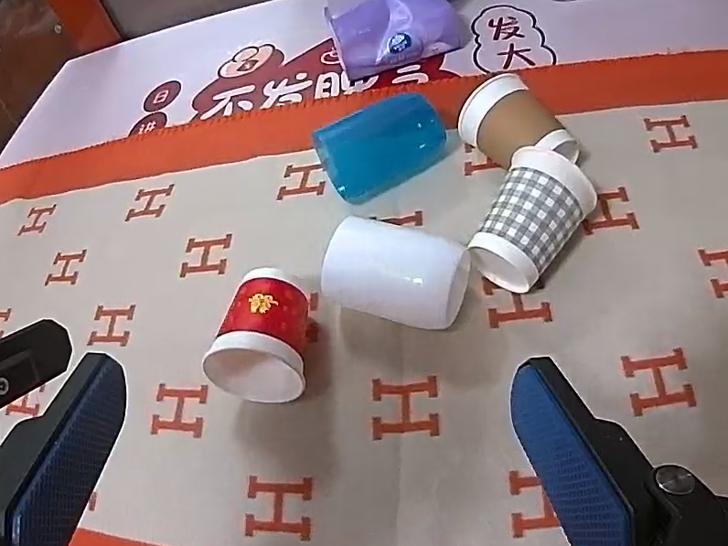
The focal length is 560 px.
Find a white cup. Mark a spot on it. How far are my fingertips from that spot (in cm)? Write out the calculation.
Where the fingertips would meet: at (322, 375), depth ≈ 12.9 cm
White cup: at (394, 274), depth ≈ 37.9 cm
Ahead = object depth - fingertip depth = 37.9 - 12.9 = 25.0 cm
Right of the fingertips ≈ 5.1 cm
Down from the fingertips ≈ 0.0 cm
Straight-line distance = sqrt(ahead^2 + right^2 + down^2) = sqrt(25.0^2 + 5.1^2 + 0.0^2) = 25.5 cm
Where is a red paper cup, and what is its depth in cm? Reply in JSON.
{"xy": [259, 338], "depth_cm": 36.1}
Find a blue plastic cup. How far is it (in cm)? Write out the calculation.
Location: (378, 148)
Edges: (327, 173), (440, 116)
Size in pixels = sqrt((440 - 327)^2 + (173 - 116)^2) = 127 px
Real size ≈ 11.2 cm
Depth = focal length * real size / size in pixels = 560 * 11.2 / 127 = 49.4 cm
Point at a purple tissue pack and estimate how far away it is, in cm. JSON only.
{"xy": [391, 34], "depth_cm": 59.2}
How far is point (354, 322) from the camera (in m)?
0.425
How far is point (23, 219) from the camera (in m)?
0.655
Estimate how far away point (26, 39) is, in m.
1.103
